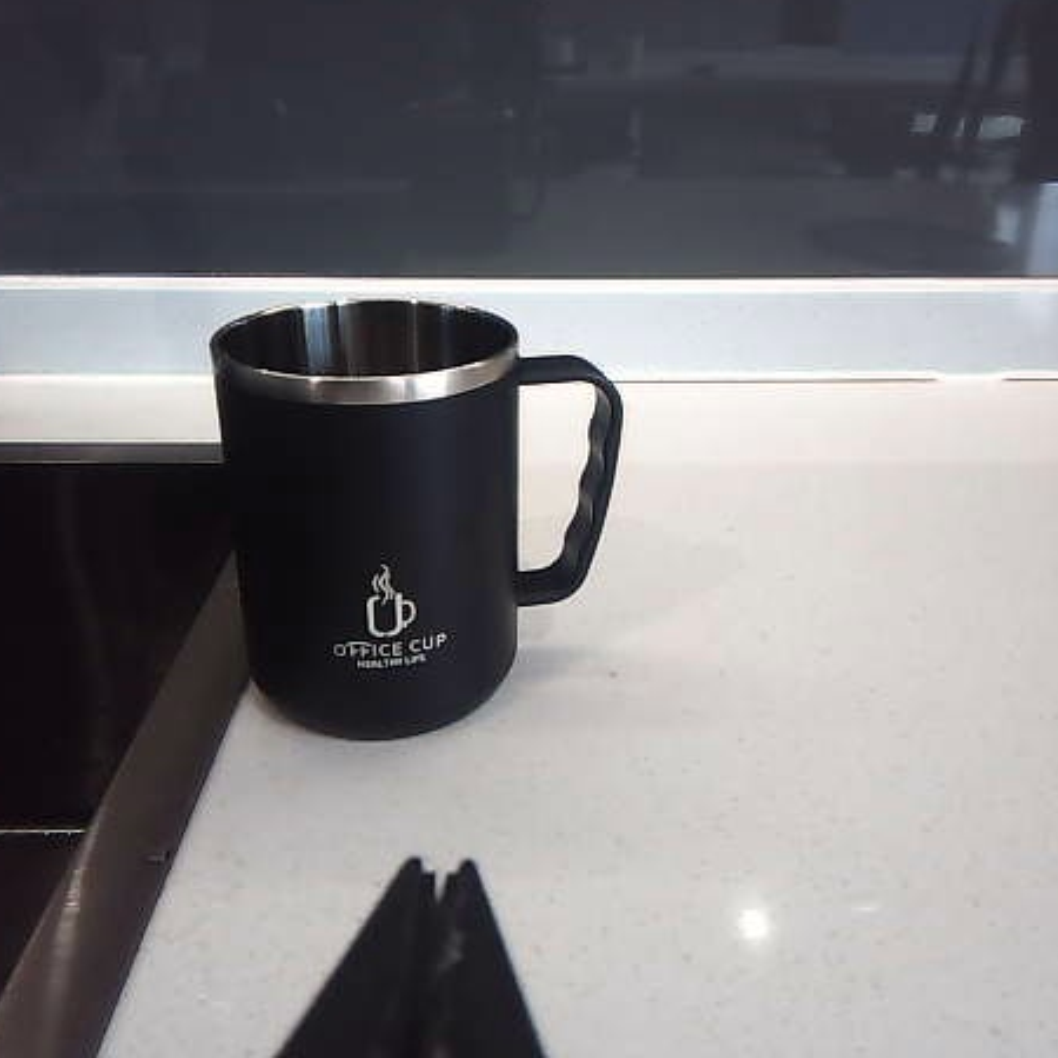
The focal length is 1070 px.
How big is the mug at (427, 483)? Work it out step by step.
True size ≈ 12.1 cm
Edge pixels: (407, 302), (455, 720)
Size in pixels = √((455 − 407)² + (720 − 302)²) = 421 px
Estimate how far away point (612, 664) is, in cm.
34.4
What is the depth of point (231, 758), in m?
0.30
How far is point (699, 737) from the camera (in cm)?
30.9
